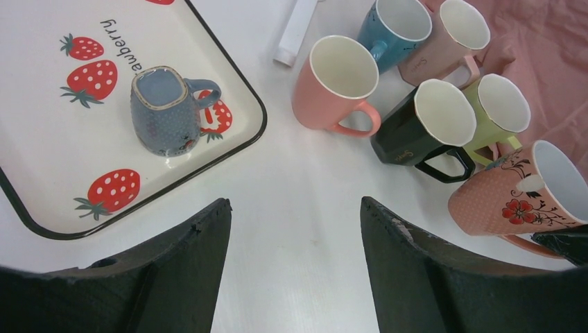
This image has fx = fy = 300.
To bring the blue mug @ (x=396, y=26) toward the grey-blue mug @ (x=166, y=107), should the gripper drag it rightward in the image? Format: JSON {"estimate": "no"}
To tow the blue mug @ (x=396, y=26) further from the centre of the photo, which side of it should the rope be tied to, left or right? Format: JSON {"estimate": "right"}
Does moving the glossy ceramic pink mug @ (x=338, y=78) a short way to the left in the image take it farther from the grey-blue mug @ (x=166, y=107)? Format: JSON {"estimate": "no"}
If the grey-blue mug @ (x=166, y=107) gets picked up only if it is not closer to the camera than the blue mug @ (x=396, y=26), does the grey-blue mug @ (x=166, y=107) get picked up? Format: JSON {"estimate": "no"}
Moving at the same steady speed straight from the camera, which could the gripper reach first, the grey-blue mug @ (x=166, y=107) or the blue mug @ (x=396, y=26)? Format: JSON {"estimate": "the grey-blue mug"}
